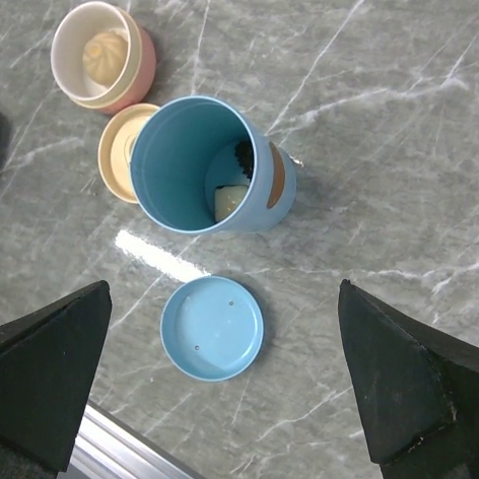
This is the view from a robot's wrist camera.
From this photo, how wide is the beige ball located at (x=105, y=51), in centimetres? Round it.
Around 5 cm across.

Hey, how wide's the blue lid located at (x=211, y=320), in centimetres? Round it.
Somewhere near 11 cm.

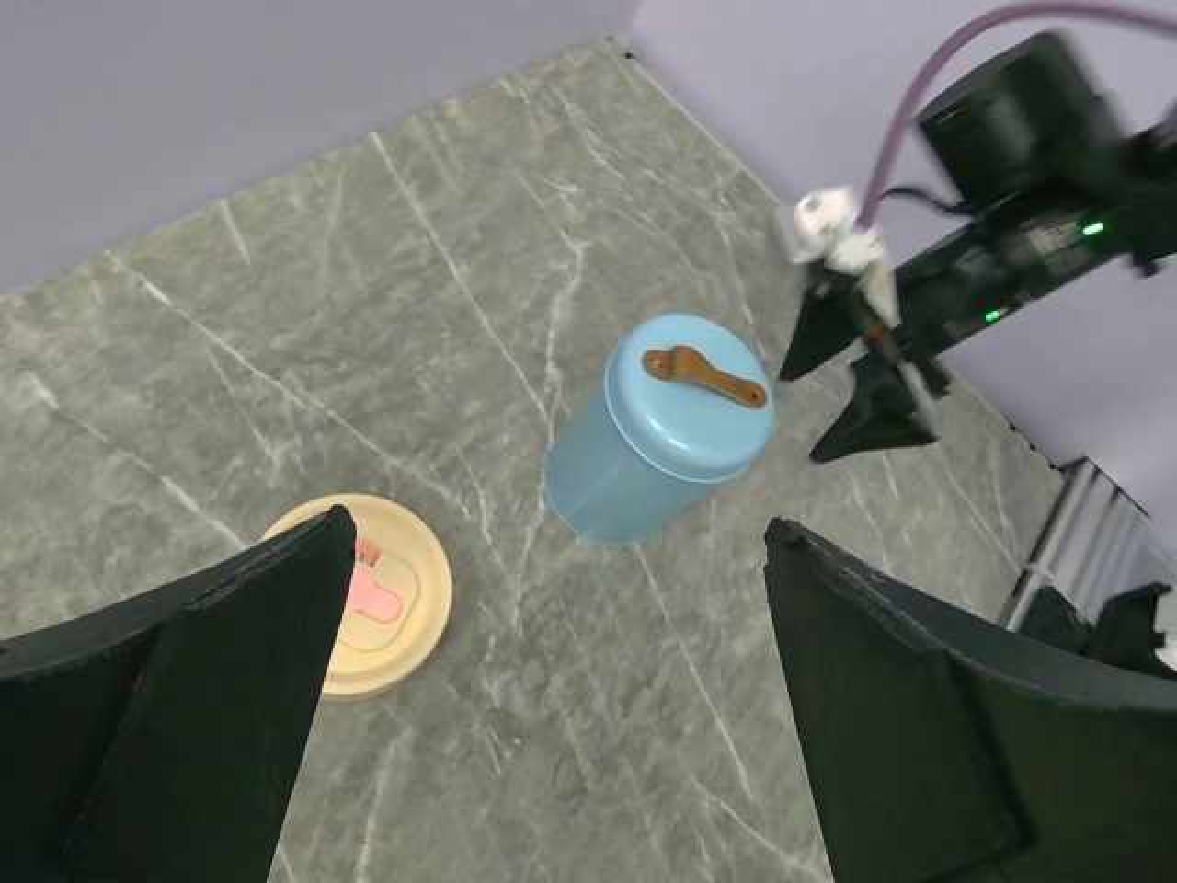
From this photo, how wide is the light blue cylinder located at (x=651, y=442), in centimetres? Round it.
Around 9 cm across.

